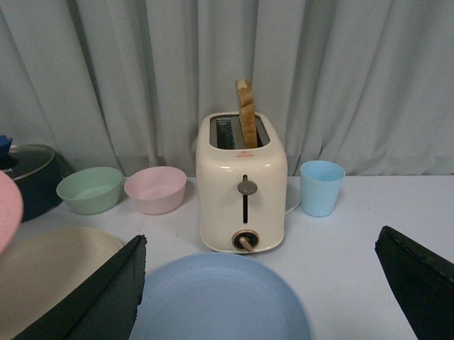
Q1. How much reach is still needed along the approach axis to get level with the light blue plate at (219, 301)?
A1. About 154 millimeters along the axis.

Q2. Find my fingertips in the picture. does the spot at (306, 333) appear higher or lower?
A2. The spot at (306, 333) is lower in the picture.

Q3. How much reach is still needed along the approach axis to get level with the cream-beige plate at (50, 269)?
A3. About 211 millimeters along the axis.

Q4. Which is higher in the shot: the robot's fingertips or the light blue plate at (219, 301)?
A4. In the shot, the robot's fingertips appear higher than the light blue plate at (219, 301).

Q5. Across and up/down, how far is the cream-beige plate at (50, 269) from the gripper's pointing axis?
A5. The gripper should go 272 millimeters left and 262 millimeters down.

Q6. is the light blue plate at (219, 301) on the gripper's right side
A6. No

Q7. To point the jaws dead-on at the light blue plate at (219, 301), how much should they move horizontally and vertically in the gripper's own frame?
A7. The in-plane displacement from the gripper axis to the light blue plate at (219, 301) amounts to 18 millimeters left and 254 millimeters down.

